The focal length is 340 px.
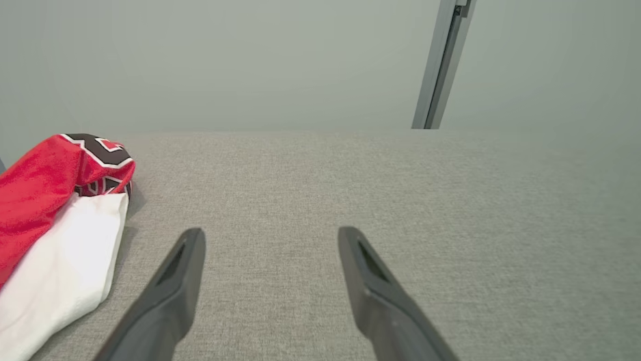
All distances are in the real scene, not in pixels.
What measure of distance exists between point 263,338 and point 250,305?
0.073 ft

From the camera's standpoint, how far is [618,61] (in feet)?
2.46

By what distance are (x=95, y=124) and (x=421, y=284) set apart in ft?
2.38

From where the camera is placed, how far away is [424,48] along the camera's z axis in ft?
2.28

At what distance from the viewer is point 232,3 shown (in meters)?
0.61

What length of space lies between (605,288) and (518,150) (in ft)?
0.69

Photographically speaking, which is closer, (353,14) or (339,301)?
(339,301)

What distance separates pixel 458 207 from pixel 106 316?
0.27 metres

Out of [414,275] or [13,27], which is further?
[13,27]

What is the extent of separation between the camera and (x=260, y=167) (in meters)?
0.34

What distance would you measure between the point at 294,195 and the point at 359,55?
475 mm

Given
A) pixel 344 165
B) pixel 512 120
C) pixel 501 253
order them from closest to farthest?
pixel 501 253 → pixel 344 165 → pixel 512 120

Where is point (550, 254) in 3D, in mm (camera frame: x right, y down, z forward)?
(159, 52, 246)

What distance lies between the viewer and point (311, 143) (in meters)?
0.40

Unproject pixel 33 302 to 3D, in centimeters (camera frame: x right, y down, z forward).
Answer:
(-16.3, 6.9, 16.6)

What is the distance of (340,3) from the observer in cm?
63.4

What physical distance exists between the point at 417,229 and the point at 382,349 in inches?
7.69

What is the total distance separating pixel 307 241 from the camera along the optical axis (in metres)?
0.24

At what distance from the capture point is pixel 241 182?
1.009 ft

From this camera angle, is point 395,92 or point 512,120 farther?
point 512,120

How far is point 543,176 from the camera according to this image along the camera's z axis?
0.35 m

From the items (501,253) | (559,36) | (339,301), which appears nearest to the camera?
(339,301)

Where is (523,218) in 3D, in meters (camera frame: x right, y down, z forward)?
(0.159, 0.031, 0.281)
